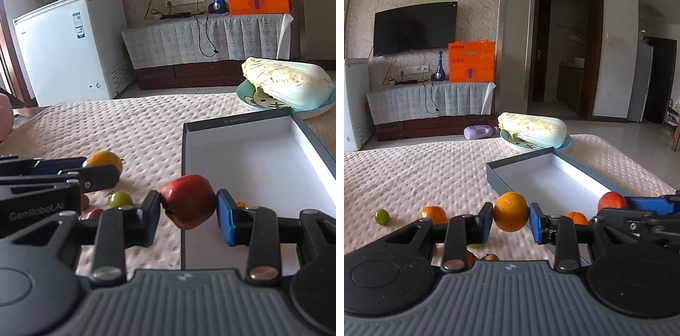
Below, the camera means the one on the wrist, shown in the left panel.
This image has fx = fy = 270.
The direct distance between the red apple at (x=188, y=206) and the blue plate at (x=320, y=111) works out to 14.5 in.
The camera sees the green tomato at (x=121, y=198) at a depth of 12.9 in.
Of the two, the surface at (x=71, y=151) and the surface at (x=273, y=158), the farther is the surface at (x=71, y=151).
In the depth comparison of the red apple at (x=188, y=206) and the blue plate at (x=320, y=111), the closer one is the red apple.
Along the camera's viewing axis, the surface at (x=94, y=41) is 67.3 in out.
